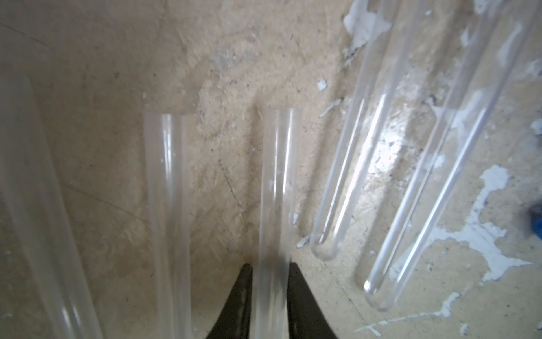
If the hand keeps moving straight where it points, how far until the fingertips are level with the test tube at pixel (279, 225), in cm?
Around 0.7 cm to go.
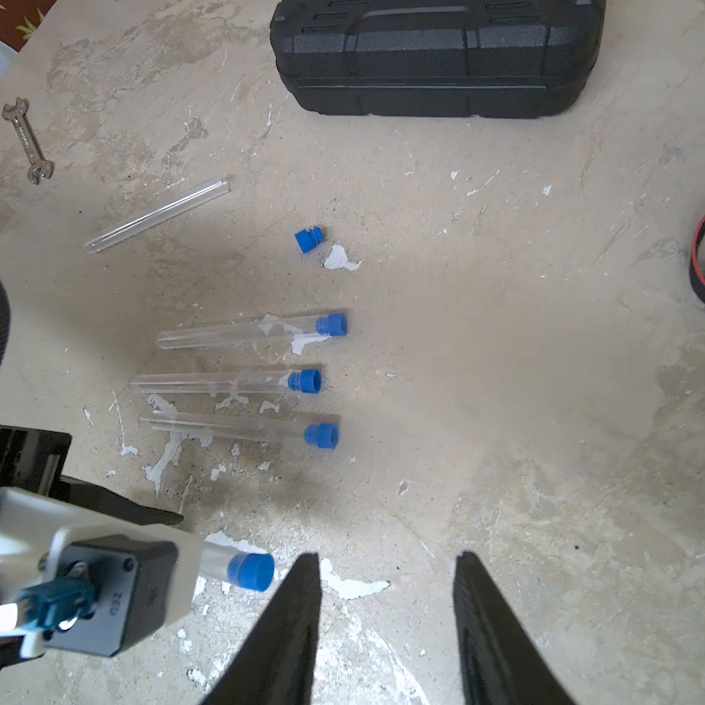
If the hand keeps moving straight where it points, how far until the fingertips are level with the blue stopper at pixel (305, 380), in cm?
Around 17.6 cm to go.
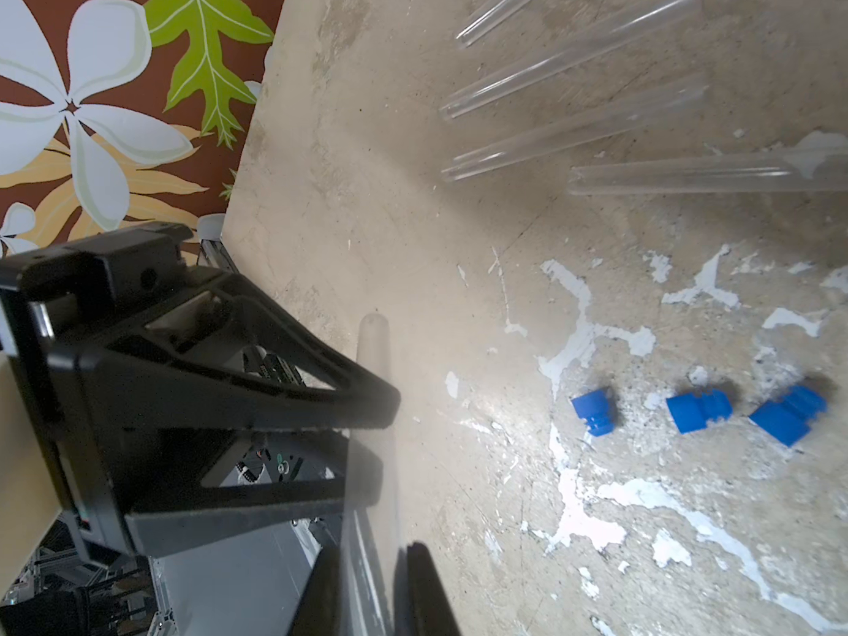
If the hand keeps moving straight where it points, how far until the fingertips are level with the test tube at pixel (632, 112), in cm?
Around 17.0 cm to go.
